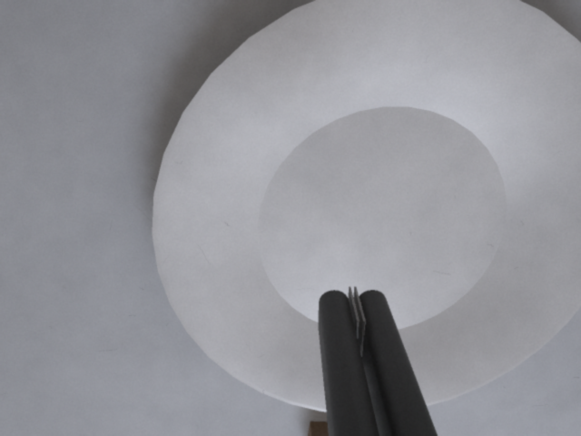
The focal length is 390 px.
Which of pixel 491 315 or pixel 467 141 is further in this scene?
pixel 491 315

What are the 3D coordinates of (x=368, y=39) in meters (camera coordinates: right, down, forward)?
(0.032, -0.074, 0.162)

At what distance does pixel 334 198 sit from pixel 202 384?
6.02 inches

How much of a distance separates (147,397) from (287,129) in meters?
0.199

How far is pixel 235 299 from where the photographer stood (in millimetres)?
217

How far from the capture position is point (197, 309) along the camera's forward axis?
21.0cm

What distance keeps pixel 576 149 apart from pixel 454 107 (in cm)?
6.1

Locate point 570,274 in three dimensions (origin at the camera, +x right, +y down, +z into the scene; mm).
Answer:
(151, 31, 212)

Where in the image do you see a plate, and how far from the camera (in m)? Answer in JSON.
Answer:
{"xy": [379, 190], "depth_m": 0.202}

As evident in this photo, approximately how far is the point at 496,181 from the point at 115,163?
192 mm

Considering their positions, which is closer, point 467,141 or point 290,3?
point 290,3

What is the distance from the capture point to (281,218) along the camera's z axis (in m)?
0.206

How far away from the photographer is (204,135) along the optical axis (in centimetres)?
17.3

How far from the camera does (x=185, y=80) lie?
180 millimetres

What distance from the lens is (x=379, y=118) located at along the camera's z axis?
7.35 inches

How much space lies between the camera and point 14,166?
19.3cm

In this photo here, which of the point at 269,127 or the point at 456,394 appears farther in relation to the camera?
the point at 456,394

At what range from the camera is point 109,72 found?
0.177 metres
